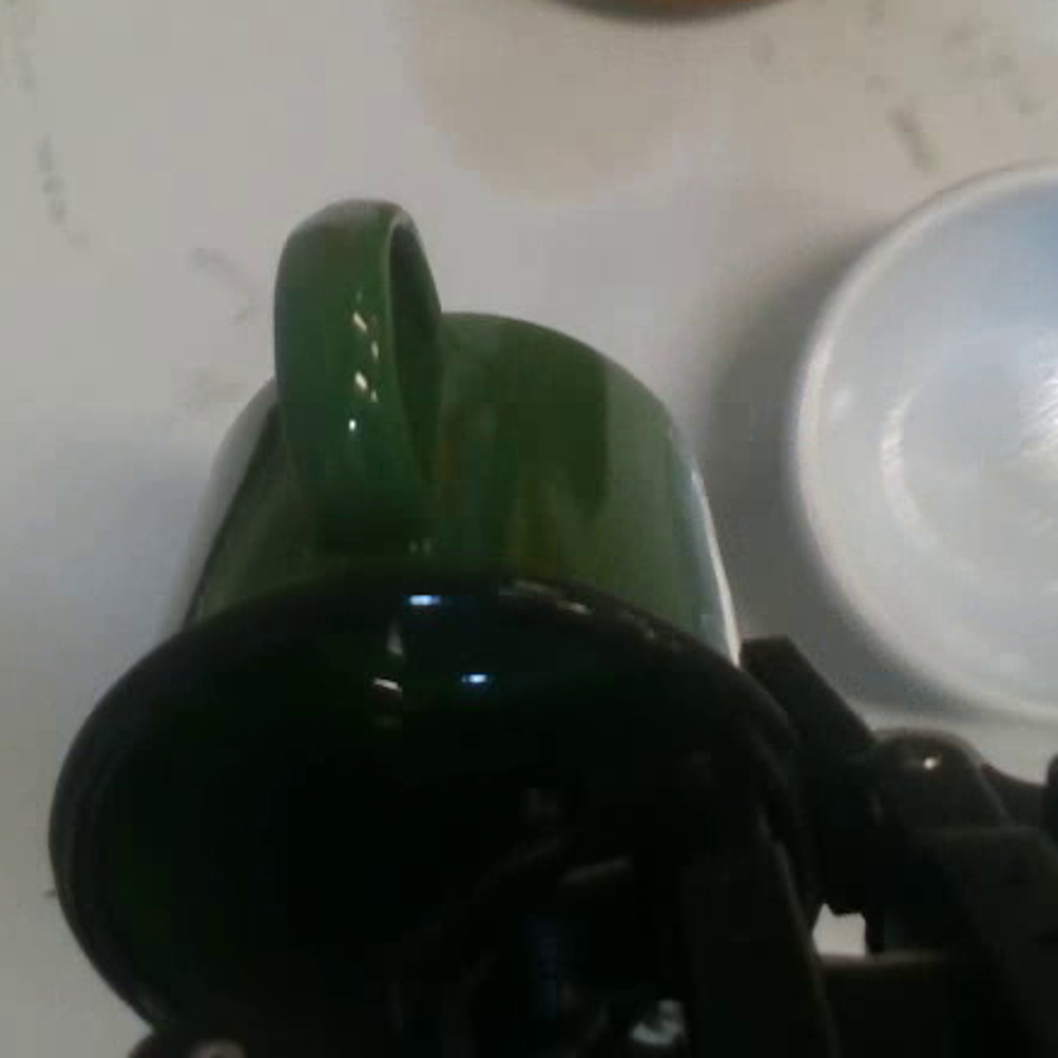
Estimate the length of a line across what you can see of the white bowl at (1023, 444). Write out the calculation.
Real span ≈ 14.0 cm
Edges: (1021, 169), (1021, 714)
Apparent span = 714 - 169 = 545 px
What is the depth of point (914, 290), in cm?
40.1
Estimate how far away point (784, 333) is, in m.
0.441
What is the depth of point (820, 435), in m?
0.372
